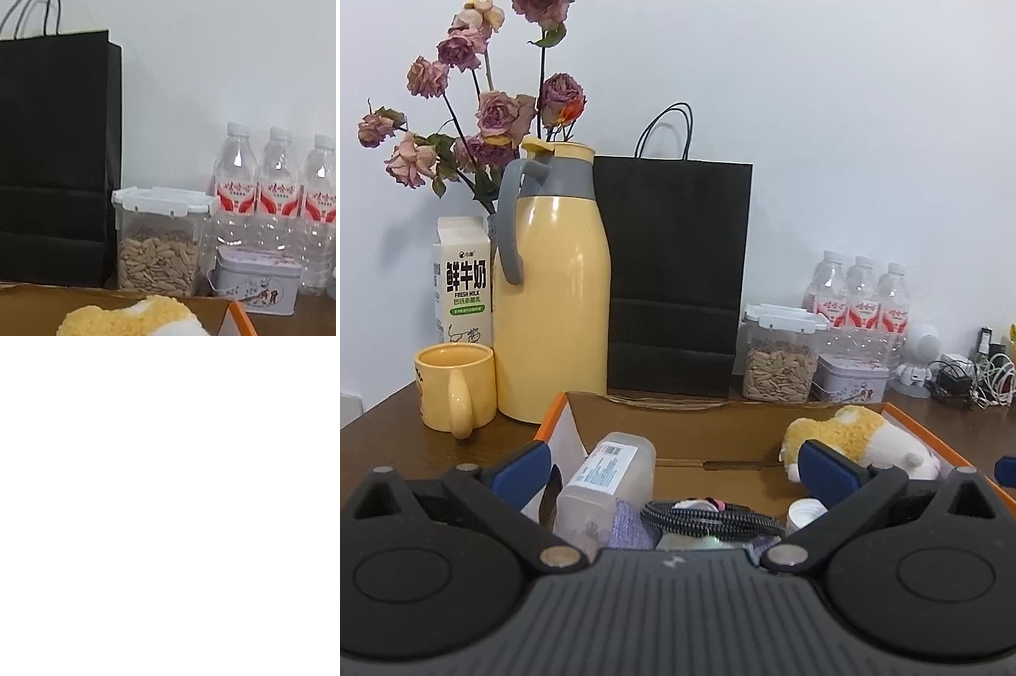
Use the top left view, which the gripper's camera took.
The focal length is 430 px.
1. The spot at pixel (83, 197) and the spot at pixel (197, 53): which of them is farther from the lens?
The spot at pixel (197, 53)
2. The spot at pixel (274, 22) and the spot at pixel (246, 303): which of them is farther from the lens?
The spot at pixel (274, 22)
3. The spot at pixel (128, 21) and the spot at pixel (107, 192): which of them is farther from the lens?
The spot at pixel (128, 21)
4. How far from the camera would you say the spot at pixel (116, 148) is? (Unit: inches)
Around 21.6 in
